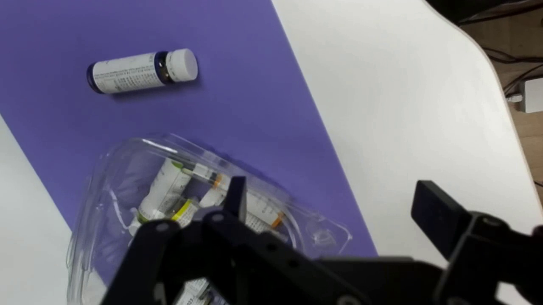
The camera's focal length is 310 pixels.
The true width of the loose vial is 2.4cm.
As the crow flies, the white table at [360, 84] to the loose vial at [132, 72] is 16.1cm.
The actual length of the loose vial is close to 8.2cm.
